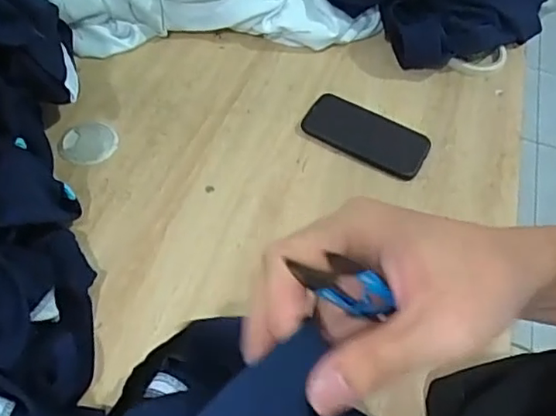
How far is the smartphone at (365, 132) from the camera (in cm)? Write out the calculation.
Edge pixels: (308, 110), (423, 163)
Actual span across the view ≈ 16.0 cm
Span in the image = √((423 - 308)² + (163 - 110)²) = 127 px
Focal length ≈ 570 px
Depth = focal length · actual span / span in the image = 570 · 16.0 / 127 = 71.8 cm
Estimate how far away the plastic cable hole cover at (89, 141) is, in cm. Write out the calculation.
Edge pixels: (59, 143), (118, 143)
Actual span across the view ≈ 7.1 cm
Span in the image = 118 - 59 = 59 px
Depth = focal length · actual span / span in the image = 570 · 7.1 / 59 = 68.6 cm
